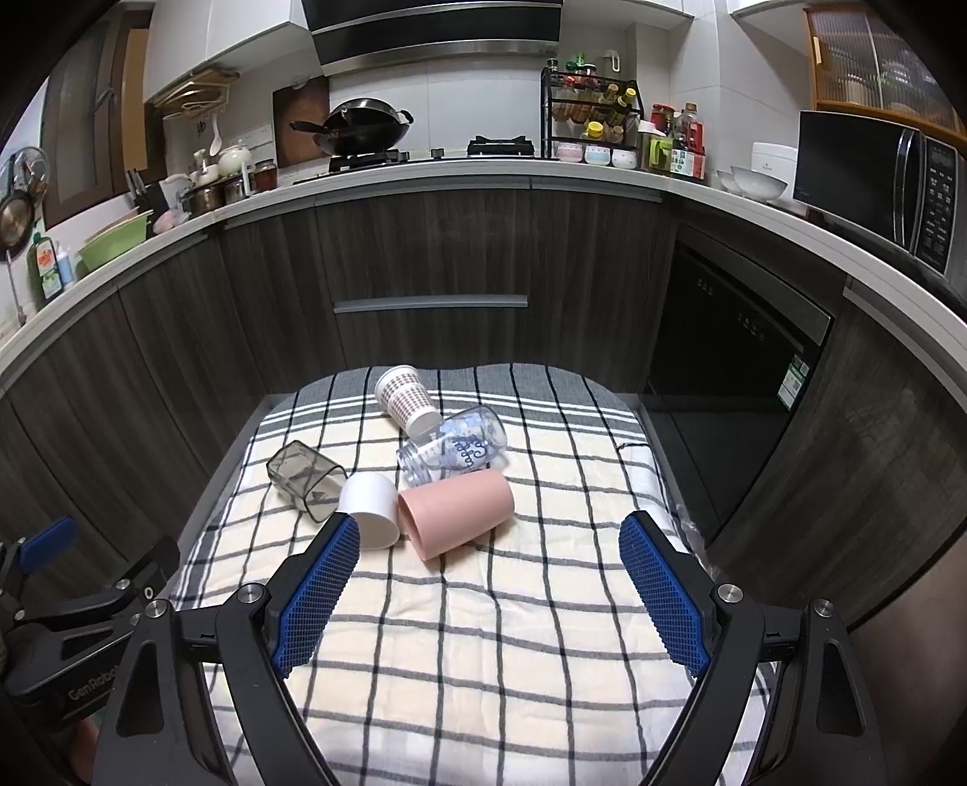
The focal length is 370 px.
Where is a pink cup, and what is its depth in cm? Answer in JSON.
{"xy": [445, 514], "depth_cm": 34.2}
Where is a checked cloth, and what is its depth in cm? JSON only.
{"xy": [512, 659], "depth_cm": 28.3}
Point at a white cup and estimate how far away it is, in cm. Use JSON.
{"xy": [370, 497], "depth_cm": 35.3}
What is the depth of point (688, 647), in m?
0.064
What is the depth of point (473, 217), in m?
0.883
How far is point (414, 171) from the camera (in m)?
0.778
